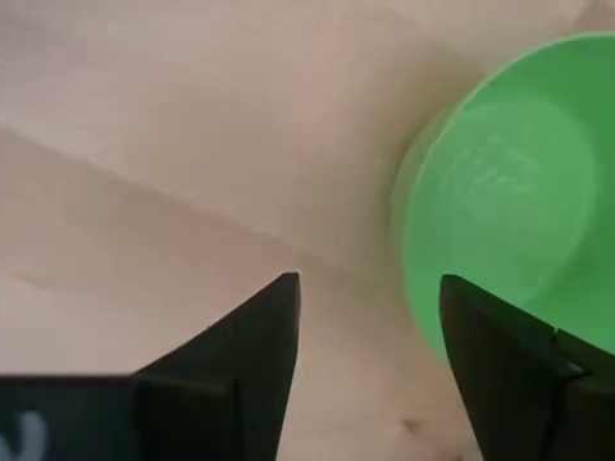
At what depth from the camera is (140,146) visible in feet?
0.481

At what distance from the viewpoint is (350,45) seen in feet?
0.489

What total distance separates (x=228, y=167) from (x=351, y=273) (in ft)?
0.213

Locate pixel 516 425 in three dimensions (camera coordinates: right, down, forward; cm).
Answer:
(3.6, 3.4, 6.9)

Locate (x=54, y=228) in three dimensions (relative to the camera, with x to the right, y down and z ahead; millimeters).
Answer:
(-88, -1, 149)

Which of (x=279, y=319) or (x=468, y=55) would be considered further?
(x=468, y=55)

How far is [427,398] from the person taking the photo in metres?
0.194

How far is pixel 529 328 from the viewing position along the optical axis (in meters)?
0.072

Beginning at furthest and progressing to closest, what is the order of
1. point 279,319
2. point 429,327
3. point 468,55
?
point 468,55 > point 429,327 > point 279,319

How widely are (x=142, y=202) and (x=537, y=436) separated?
137mm

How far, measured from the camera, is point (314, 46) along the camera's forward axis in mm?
147

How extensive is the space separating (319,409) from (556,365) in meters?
0.142

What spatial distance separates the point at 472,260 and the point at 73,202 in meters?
0.157

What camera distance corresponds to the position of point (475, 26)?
154mm

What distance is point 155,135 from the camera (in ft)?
0.481

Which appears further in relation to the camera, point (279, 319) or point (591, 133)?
point (591, 133)

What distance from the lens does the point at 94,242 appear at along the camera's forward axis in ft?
0.499

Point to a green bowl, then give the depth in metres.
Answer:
(564, 179), 0.166 metres
